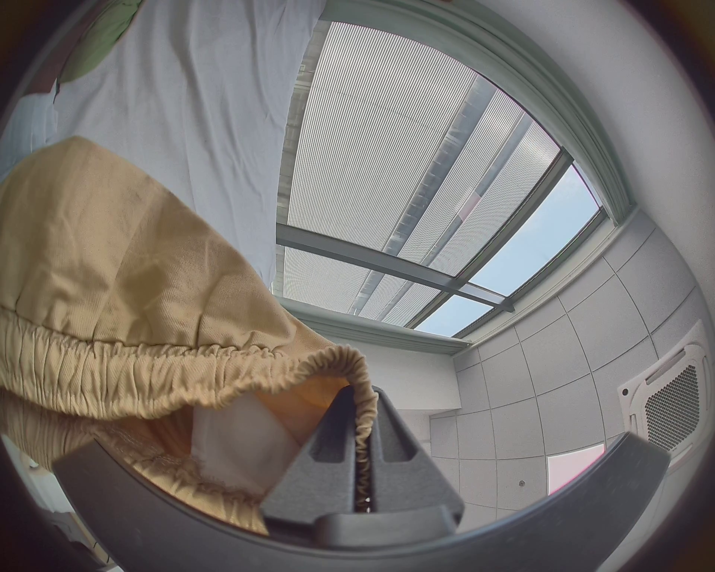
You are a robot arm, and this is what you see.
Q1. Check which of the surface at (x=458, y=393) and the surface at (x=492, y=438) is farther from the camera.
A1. surface at (x=458, y=393)

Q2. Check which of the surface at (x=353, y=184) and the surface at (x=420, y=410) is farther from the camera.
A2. surface at (x=420, y=410)

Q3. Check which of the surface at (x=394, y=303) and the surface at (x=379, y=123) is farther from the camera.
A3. surface at (x=394, y=303)

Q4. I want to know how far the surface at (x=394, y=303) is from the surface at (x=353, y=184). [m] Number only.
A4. 1.23

